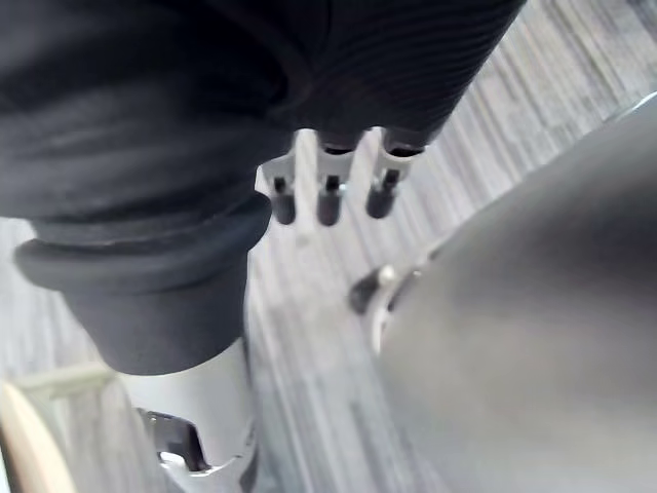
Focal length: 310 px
the surface at column 304, row 213 depth	0.66m
the surface at column 178, row 149 / the surface at column 354, row 458 distance	0.67m
est. distance the surface at column 304, row 213 to the surface at column 372, row 86	0.60m
sensor-to-surface at column 372, row 86 distance	0.06m
the surface at column 127, row 425 / the surface at column 31, row 112 distance	0.93m
closer to camera (the surface at column 354, row 458 vs the surface at column 178, row 149)	the surface at column 178, row 149
distance camera to the surface at column 484, row 367	0.13m
sensor-to-surface at column 31, row 112 distance	0.04m
